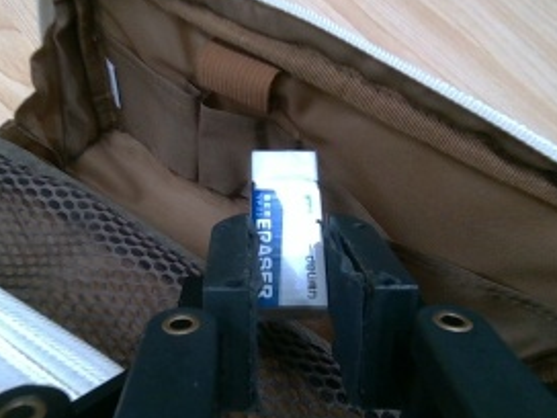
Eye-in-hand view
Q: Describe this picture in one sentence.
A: A black gripper holds a small blue and white eraser over an open brown fabric case with mesh pockets, which lies on a light wooden surface.
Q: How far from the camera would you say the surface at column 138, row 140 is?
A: 19.7 cm
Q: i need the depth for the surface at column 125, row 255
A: 13.1 cm
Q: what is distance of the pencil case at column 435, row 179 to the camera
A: 12.2 cm
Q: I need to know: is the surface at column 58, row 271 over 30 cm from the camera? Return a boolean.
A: false
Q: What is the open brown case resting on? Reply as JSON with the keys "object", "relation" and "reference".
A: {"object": "open brown case", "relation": "on", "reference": "light wooden surface"}
